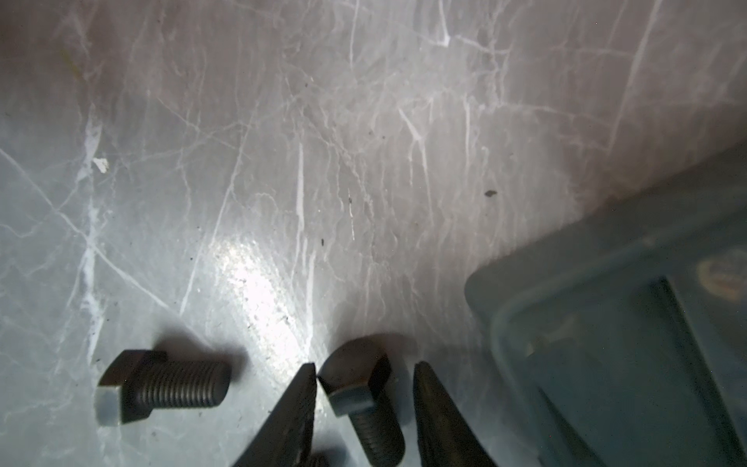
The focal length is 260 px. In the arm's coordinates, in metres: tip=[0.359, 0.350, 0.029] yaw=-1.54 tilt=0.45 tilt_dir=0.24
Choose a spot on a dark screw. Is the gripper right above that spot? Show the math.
Dark screw: at (144, 383)
Spot straight below the gripper: (362, 376)
Error right in the picture ≈ -0.083 m
Error up in the picture ≈ -0.005 m
Picture right, in the arm's axes = (cos(yaw), sin(yaw)) = (cos(-1.54), sin(-1.54)) = (0.031, -1.000)
Picture up, in the arm's axes = (-sin(yaw), cos(yaw)) = (1.000, 0.031)
Move = error right × picture right + error up × picture up = -0.083 × (0.031, -1.000) + (-0.005) × (1.000, 0.031) = (-0.008, 0.083) m
Target = tip + move = (0.359, 0.350) + (-0.008, 0.083) = (0.351, 0.433) m
Distance to move = √((-0.008)² + 0.083²) = 0.083 m
Lined up (within 0.02 m)? 0.083 ≥ 0.02, so no
